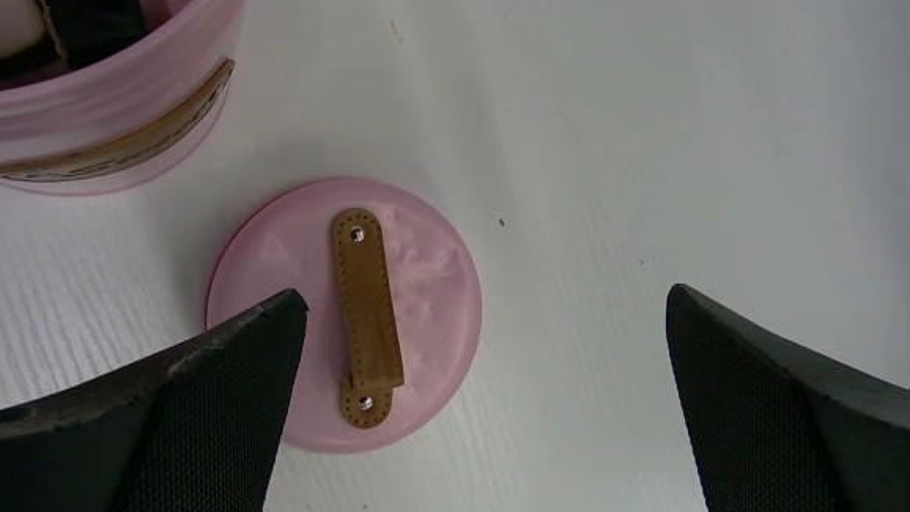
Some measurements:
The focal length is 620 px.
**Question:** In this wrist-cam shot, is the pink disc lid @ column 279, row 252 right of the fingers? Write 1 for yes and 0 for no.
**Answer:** 0

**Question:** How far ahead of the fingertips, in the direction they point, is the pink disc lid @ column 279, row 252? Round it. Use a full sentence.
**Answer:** The forward offset of the pink disc lid @ column 279, row 252 from the gripper's fingertips along the tool axis is 5 cm.

